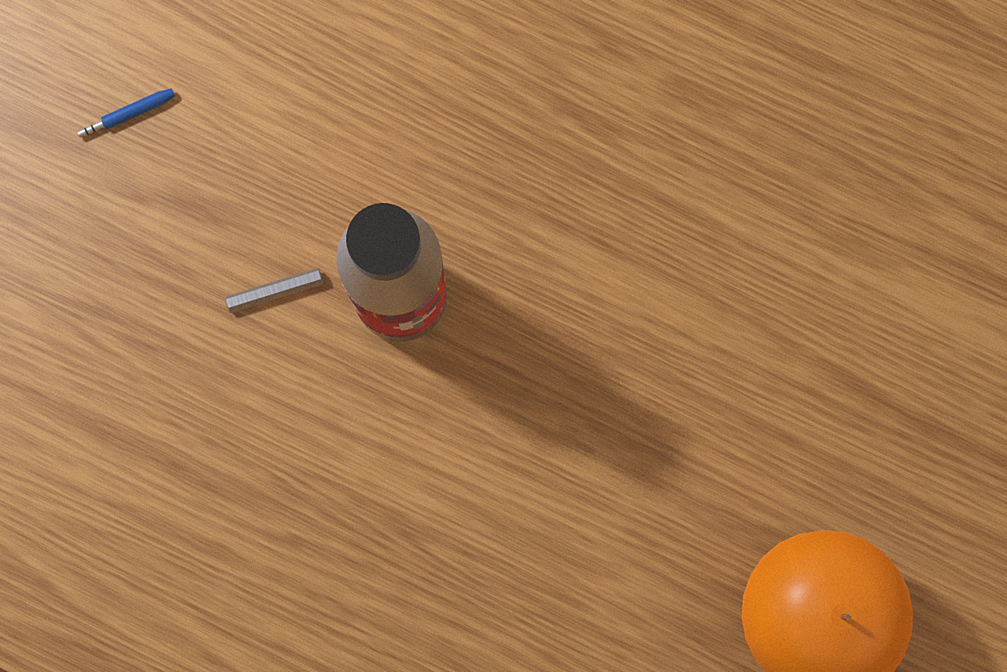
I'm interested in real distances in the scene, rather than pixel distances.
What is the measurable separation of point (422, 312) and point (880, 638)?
0.25 meters

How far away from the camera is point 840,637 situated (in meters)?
0.72

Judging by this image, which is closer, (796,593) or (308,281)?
(796,593)

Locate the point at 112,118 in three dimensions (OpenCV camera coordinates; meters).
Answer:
(-0.193, -0.107, 0.816)

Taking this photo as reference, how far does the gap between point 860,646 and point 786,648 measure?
0.03 metres

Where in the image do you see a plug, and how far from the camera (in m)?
[130, 112], 0.817 m

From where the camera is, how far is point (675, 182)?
822mm

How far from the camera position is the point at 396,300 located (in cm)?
70.6

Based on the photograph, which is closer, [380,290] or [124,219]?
[380,290]

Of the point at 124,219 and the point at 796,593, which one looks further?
the point at 124,219

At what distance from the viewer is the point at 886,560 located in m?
0.74

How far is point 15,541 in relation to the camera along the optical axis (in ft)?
2.60

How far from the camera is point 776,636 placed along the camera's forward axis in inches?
28.79

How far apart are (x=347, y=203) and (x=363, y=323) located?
0.201 feet

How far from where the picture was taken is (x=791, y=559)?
73.9cm

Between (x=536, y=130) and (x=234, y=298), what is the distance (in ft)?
0.56

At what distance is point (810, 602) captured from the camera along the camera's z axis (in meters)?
0.72

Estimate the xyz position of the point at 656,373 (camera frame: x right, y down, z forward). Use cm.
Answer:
(7.5, 1.8, 80.8)
